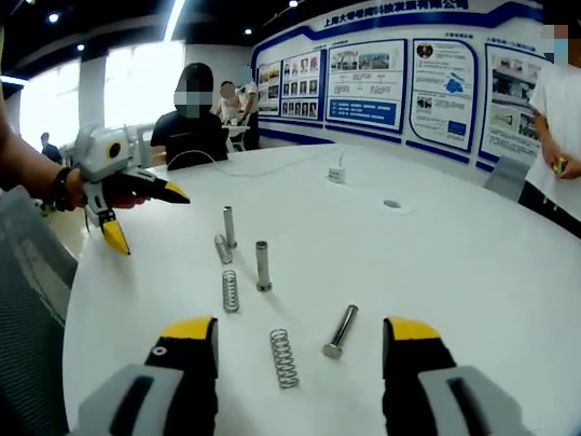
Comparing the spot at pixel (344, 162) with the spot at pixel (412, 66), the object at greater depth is the spot at pixel (412, 66).
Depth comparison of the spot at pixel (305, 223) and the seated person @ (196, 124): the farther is the seated person @ (196, 124).
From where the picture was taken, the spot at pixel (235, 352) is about 16.6 cm away.
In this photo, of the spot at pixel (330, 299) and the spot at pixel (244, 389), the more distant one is the spot at pixel (330, 299).
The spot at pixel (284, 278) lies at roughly 25.4 cm from the camera.
